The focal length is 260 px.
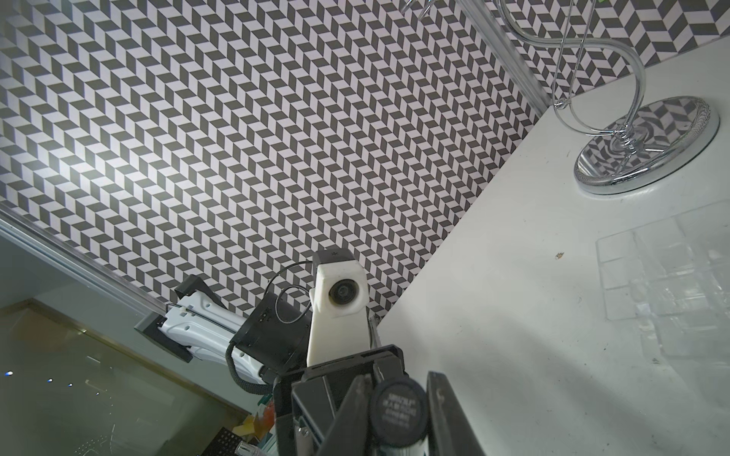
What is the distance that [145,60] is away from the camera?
486mm

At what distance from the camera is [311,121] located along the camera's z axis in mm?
578

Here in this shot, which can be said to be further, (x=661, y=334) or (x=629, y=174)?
(x=629, y=174)

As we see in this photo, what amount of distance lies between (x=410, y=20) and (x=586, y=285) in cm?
63.1

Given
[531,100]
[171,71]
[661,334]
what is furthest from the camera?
[531,100]

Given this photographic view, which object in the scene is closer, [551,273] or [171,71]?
[551,273]

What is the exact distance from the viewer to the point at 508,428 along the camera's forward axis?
0.261 meters

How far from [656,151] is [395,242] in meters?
0.488

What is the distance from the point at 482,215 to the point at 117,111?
30.20 inches

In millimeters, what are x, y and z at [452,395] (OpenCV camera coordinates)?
(21, 45, 79)

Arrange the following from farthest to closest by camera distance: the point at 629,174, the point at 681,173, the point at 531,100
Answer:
1. the point at 531,100
2. the point at 629,174
3. the point at 681,173

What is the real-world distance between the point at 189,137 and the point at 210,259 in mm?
247

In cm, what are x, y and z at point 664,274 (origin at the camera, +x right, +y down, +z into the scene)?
(26.3, 3.0, 23.9)

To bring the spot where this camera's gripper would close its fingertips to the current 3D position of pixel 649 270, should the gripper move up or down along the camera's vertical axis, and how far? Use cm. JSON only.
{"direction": "up", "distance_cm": 2.3}

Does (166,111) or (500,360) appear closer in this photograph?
(500,360)

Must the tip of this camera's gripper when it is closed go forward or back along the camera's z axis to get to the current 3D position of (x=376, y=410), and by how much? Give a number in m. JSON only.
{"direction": "back", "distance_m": 0.020}

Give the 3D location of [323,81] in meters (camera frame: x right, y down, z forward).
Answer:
(-0.138, -0.331, 0.570)

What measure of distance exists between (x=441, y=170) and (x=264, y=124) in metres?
0.435

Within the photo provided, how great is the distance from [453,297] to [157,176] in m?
0.637

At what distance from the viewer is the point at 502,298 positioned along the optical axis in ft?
1.234

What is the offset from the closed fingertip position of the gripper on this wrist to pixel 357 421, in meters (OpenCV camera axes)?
(-0.013, -0.005, -0.025)

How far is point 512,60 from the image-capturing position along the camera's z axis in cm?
65.8

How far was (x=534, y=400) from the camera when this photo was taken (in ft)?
0.849

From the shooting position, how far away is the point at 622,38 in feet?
1.502

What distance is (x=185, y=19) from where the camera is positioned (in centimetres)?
49.0

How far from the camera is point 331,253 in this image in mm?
196

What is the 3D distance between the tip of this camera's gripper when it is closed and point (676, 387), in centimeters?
23.9
